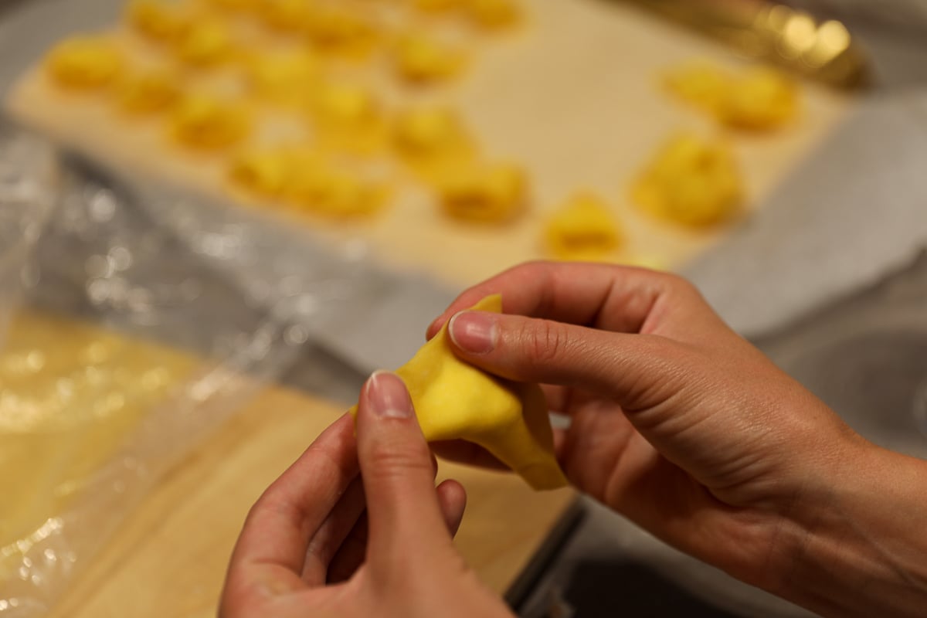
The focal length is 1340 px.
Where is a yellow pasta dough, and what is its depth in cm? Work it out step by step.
Location: (481, 408)
Endpoints: (416, 354), (565, 478)
Size in pixels = √((565 − 416)² + (478 − 354)²) = 194 px
Actual size ≈ 5.4 cm
Depth = focal length × actual size ÷ size in pixels = 1340 × 5.4 ÷ 194 = 37.3 cm
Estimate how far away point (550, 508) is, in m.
0.464
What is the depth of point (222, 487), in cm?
46.2
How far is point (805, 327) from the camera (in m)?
0.539
